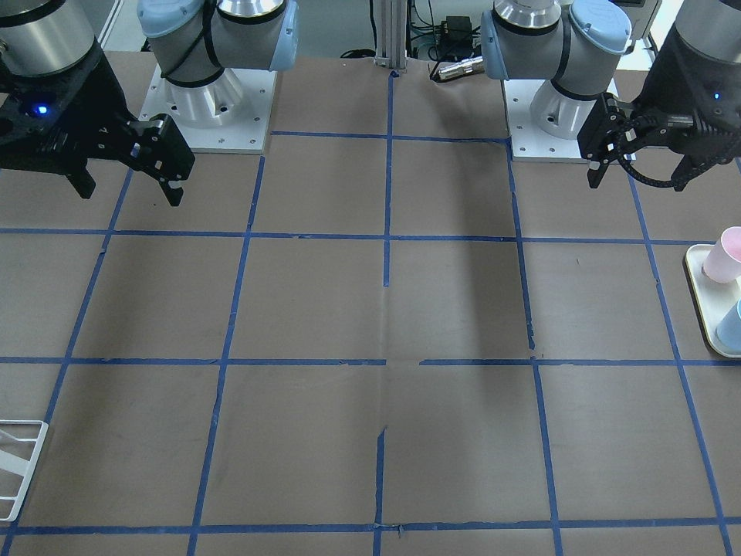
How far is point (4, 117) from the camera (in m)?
0.385
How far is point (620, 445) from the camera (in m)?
0.805
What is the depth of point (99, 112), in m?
0.441
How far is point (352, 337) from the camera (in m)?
0.869
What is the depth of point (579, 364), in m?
0.866
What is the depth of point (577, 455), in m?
0.797
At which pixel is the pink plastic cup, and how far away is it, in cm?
(737, 249), 93.8 cm
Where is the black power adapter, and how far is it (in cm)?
(458, 26), 225.9 cm
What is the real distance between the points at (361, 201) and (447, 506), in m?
0.550
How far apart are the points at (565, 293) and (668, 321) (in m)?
0.175
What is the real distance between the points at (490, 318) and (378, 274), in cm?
20.8
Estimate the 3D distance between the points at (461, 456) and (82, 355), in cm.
60.3
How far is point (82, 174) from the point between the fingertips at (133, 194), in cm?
4.9
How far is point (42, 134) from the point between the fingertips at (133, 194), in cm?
17.9
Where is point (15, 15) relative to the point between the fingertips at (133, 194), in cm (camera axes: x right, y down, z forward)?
3.1, -8.7, -20.2
